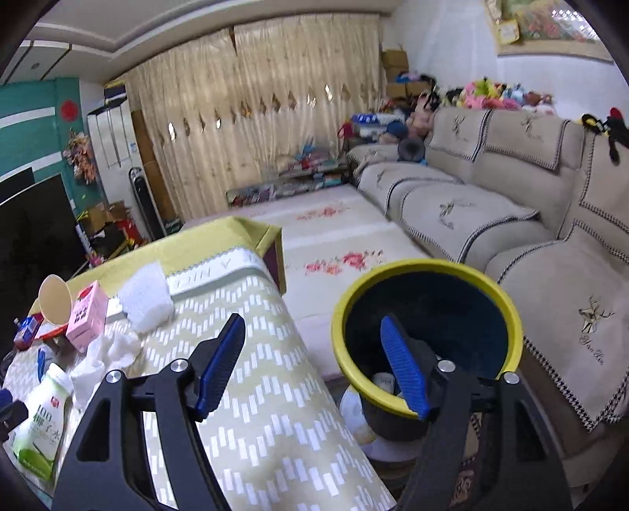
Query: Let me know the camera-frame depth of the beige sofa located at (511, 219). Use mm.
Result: 720 millimetres
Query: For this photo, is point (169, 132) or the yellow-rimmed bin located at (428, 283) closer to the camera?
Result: the yellow-rimmed bin located at (428, 283)
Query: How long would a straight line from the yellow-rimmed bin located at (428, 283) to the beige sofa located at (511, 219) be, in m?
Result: 0.773 metres
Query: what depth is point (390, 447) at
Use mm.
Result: 294 millimetres
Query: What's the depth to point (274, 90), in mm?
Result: 2144 millimetres
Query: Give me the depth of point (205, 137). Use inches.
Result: 89.5 inches
